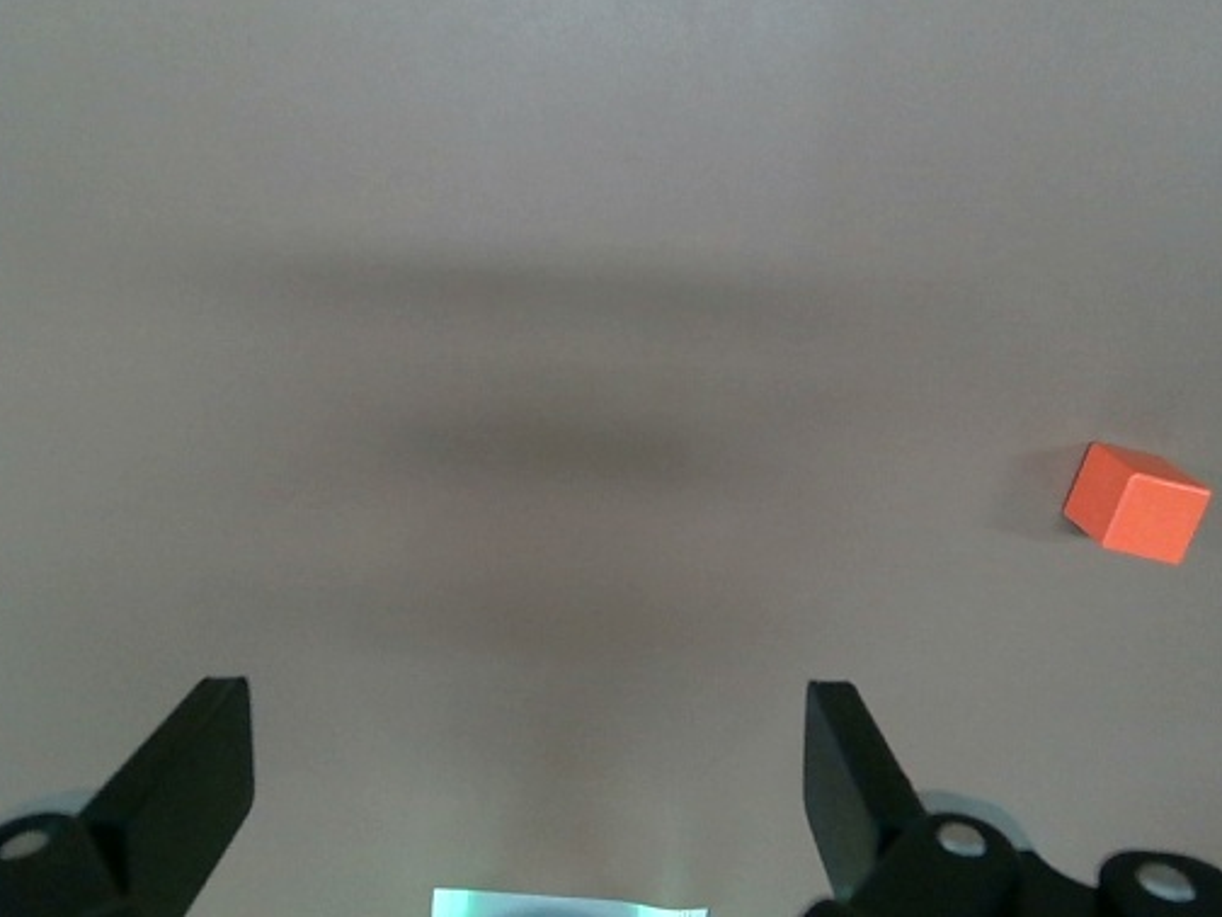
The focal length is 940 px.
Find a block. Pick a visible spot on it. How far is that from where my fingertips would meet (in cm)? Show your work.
Where the fingertips would meet: pixel (533, 701), depth ~ 16.4 cm
Block: pixel (1135, 503), depth ~ 52.9 cm
Forward = object depth - fingertip depth = 52.9 - 16.4 = 36.5 cm
Right of the fingertips ~ 31.8 cm
Down from the fingertips ~ 2.7 cm
Distance = sqrt(forward**2 + right**2 + down**2) = sqrt(36.5**2 + 31.8**2 + 2.7**2) = 48.5 cm
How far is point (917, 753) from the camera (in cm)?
63.0
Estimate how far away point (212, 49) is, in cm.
50.4
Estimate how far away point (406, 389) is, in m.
0.56
